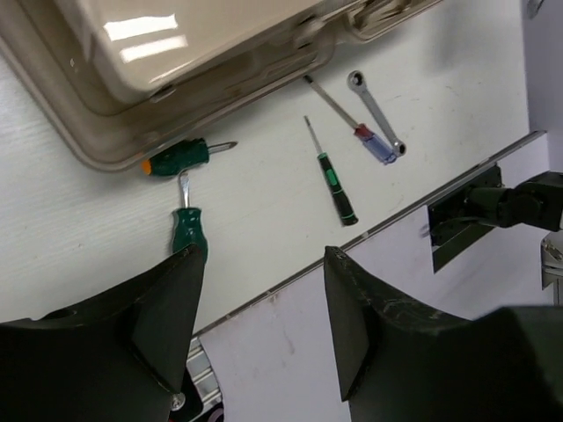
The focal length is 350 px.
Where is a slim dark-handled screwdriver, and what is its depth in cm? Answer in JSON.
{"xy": [348, 219], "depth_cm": 43.4}
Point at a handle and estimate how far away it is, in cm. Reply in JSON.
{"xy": [188, 232], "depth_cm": 32.0}
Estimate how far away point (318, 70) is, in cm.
40.0
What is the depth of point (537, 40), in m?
0.637
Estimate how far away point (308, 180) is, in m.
0.413
